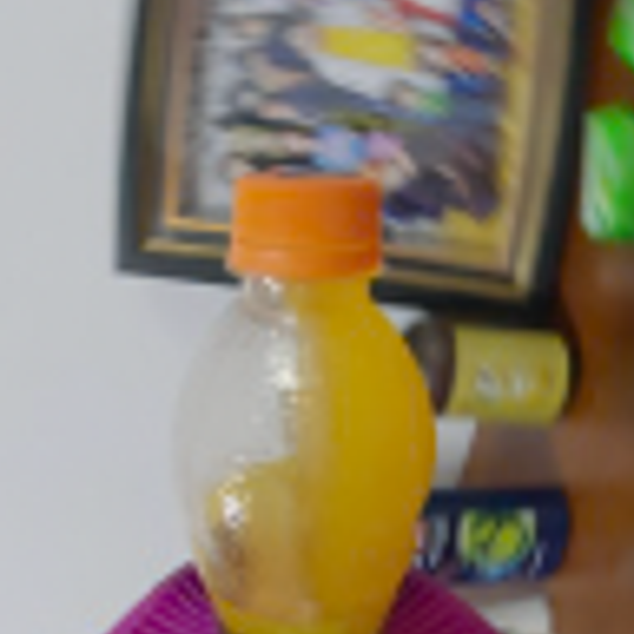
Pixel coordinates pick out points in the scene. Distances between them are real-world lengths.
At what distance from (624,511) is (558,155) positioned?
10.19 inches

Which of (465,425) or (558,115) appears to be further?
(465,425)

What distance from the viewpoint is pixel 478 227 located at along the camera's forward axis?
1.438 ft

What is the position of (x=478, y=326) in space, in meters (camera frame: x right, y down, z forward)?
(0.112, 0.006, 0.391)

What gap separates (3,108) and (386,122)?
1.144ft

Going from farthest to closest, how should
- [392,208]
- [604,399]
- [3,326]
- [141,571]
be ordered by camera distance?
[141,571], [3,326], [392,208], [604,399]

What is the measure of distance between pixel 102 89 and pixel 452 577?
0.487 metres

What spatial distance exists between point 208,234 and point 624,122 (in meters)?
0.317

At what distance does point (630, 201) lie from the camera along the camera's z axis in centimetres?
32.6

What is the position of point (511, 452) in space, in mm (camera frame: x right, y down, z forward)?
(177, 121, 492)

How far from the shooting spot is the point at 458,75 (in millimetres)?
398

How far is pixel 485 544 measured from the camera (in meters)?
0.365

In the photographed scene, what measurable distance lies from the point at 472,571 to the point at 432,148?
30.9 cm

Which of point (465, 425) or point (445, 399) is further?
point (465, 425)

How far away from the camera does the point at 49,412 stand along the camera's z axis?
0.552 metres

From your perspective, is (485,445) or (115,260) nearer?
(115,260)

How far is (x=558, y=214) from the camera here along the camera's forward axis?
414mm

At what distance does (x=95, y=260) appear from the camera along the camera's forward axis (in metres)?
0.508

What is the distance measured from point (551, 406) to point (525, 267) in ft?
0.364

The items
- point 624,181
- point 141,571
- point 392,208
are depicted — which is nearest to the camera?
point 624,181

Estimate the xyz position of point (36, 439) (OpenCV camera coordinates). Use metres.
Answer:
(-0.302, 0.130, 0.560)

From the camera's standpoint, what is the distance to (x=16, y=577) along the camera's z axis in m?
0.618

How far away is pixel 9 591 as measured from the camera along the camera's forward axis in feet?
2.051
